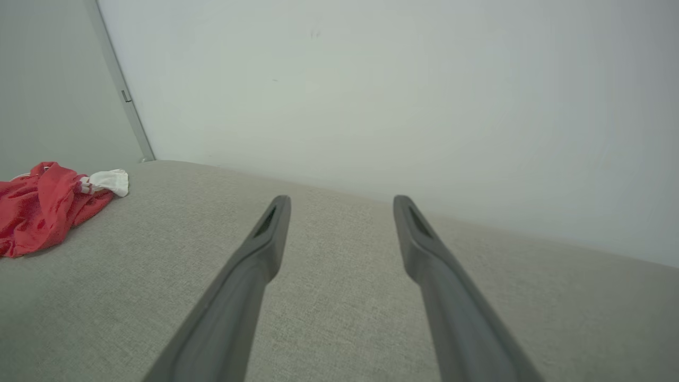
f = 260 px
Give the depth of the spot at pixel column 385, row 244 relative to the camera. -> It's roughly 0.329 m from the lens.
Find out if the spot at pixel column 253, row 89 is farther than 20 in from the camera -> Yep.
